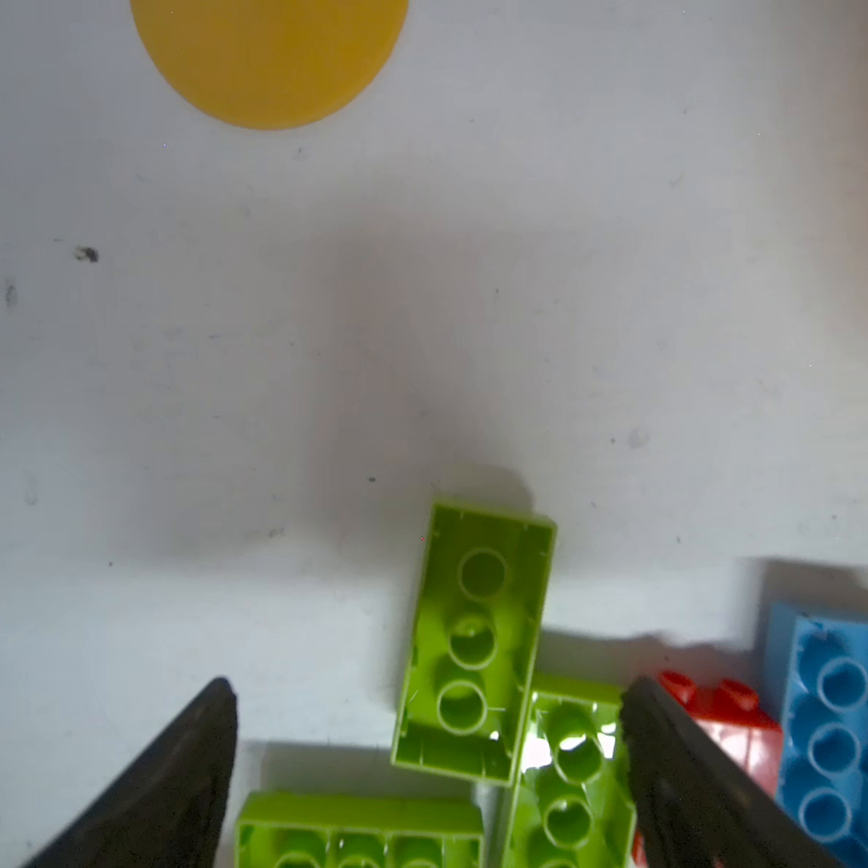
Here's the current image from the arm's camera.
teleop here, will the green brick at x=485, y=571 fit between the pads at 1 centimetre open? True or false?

False.

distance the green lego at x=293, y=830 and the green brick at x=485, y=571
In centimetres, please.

8.3 centimetres.

